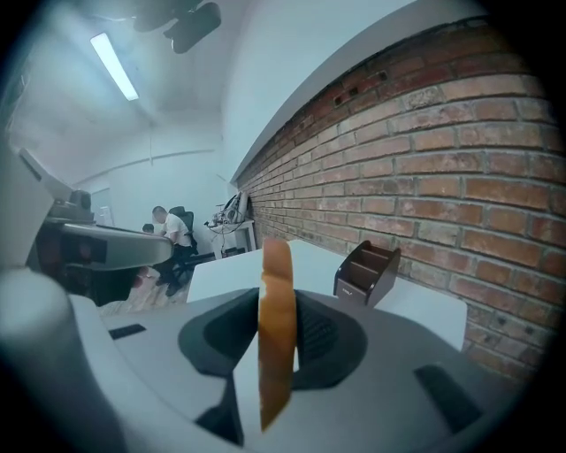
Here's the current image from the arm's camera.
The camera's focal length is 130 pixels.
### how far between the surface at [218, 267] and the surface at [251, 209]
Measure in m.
Approximately 1.247 metres.

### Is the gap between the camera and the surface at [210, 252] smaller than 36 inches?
No.

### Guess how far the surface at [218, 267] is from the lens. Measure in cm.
Approximately 54.2 centimetres.

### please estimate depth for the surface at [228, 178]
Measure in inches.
Approximately 83.8 inches.

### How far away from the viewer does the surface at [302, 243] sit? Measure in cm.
Approximately 74.6 centimetres.

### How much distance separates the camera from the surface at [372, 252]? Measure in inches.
Approximately 11.9 inches.

